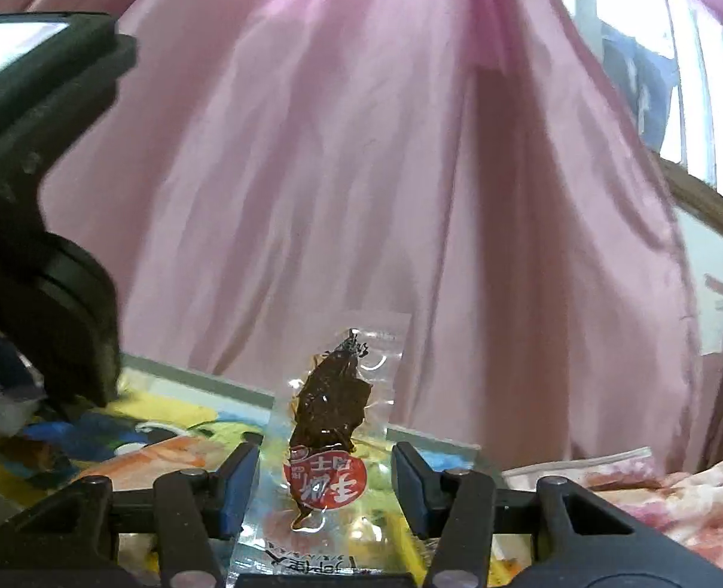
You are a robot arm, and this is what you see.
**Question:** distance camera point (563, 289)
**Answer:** 39.3 centimeters.

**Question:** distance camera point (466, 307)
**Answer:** 52.9 centimeters.

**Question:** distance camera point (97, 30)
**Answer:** 10.1 centimeters.

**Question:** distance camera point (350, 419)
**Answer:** 14.1 centimeters.

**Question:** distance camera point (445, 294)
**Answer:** 51.8 centimeters.

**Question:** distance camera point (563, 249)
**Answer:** 39.1 centimeters.

